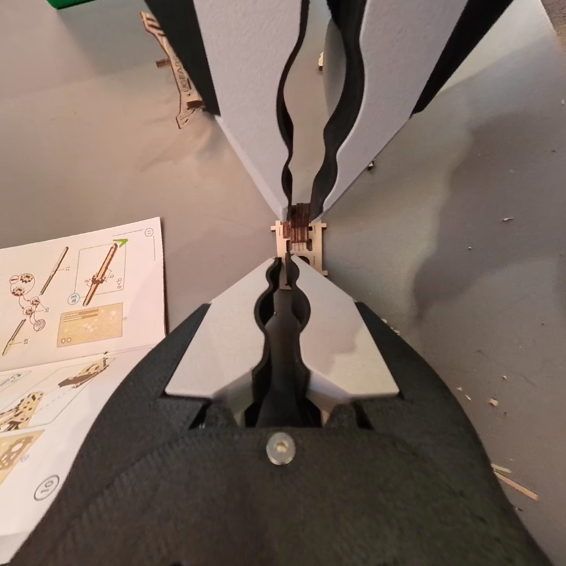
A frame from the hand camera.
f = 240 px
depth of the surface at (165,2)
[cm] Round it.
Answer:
Approximately 5 cm.
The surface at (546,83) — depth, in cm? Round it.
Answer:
I'd say 17 cm.
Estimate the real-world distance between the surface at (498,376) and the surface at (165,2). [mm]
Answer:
The distance is about 203 mm.
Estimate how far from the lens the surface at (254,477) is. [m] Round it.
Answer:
The depth is 0.05 m.
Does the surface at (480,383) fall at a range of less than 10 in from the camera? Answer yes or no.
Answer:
Yes.
